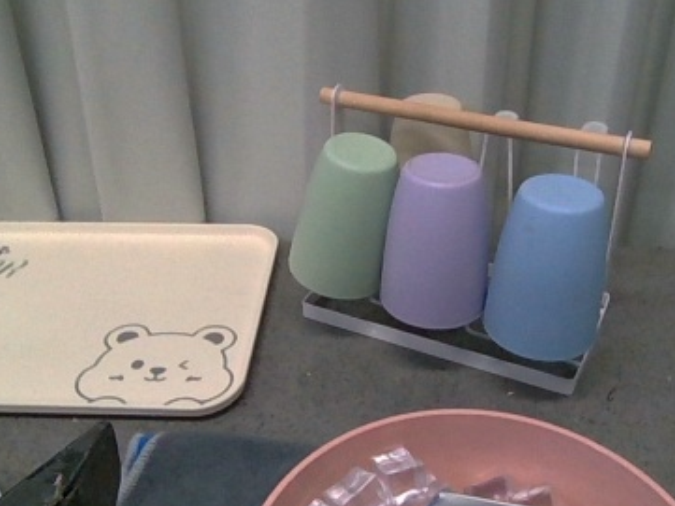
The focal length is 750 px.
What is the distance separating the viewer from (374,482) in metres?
0.357

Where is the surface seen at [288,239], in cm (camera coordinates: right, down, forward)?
(-4.9, -1.3, 75.2)

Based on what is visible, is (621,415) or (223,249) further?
(223,249)

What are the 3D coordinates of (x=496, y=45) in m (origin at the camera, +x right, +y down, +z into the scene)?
(0.138, -0.181, 0.650)

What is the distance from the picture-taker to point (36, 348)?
0.595 meters

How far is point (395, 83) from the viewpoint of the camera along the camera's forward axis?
2.299 feet

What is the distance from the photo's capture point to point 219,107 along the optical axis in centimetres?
70.3

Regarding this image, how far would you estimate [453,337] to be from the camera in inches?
22.34

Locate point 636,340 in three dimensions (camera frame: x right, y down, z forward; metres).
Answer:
(0.244, 0.072, 0.599)

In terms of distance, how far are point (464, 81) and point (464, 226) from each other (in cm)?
22.5

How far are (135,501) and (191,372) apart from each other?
13.7 cm

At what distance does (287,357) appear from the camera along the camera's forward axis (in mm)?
585

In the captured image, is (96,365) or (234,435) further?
(96,365)

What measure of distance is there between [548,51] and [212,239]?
368 millimetres

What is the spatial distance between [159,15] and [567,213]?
1.281 feet

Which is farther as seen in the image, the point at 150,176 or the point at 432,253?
the point at 150,176

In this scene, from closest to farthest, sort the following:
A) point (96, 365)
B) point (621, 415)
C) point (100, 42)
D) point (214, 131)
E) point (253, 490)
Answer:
point (253, 490)
point (621, 415)
point (96, 365)
point (100, 42)
point (214, 131)

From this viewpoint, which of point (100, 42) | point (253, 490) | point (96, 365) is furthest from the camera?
point (100, 42)

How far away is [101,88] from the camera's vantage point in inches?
26.16

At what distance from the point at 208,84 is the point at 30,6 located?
166 mm

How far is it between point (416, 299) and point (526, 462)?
166 millimetres

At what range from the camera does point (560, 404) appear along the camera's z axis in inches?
20.96

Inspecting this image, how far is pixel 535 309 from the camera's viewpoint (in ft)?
1.566
